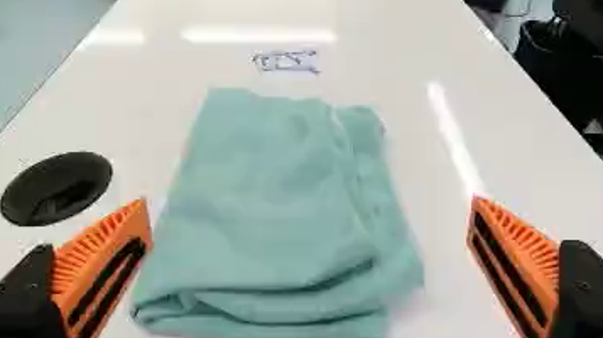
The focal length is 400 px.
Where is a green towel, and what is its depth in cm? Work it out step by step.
Position in the image: (281, 223)
Opposite edges: (162, 207), (414, 238)
Span in pixels = √((414 − 162)² + (238 − 207)²) = 254 px
True span ≈ 17.7 cm
Depth = focal length × true span / span in pixels = 400 × 17.7 / 254 = 27.9 cm
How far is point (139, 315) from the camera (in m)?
0.228
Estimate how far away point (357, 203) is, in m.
0.298
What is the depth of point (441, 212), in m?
0.313
